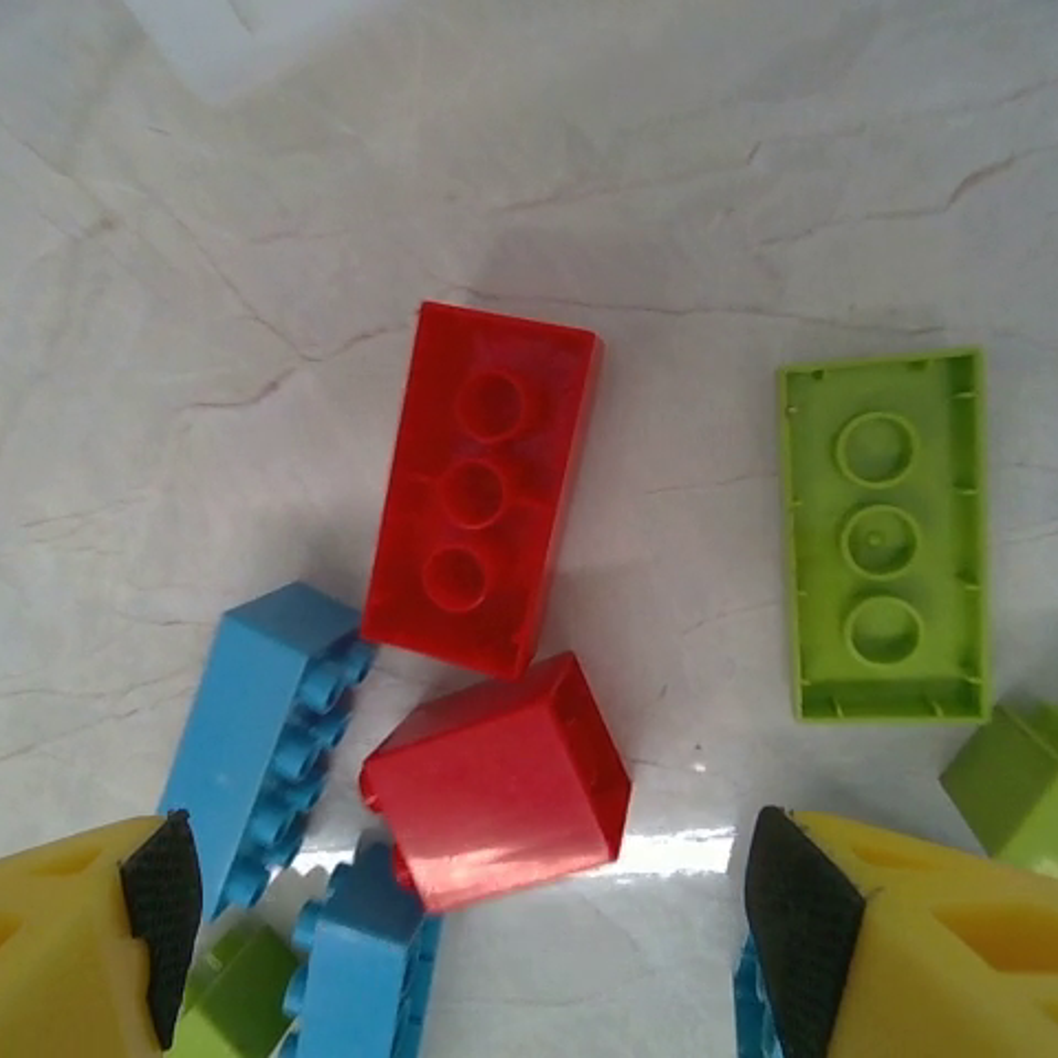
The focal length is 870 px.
If the robot picked up the longer red lego located at (x=499, y=384), it would carry it to the blue brick located at (x=270, y=717) by moving it to the left in the frame.
Sliding the blue brick located at (x=270, y=717) over to the longer red lego located at (x=499, y=384) would move it in the image in this vertical direction: up.
Carrying the small red lego located at (x=499, y=787) to the blue brick located at (x=270, y=717) means a horizontal move to the left in the frame.
Considering only the image's vertical axis, the way the small red lego located at (x=499, y=787) lies from the longer red lego located at (x=499, y=384) is down.
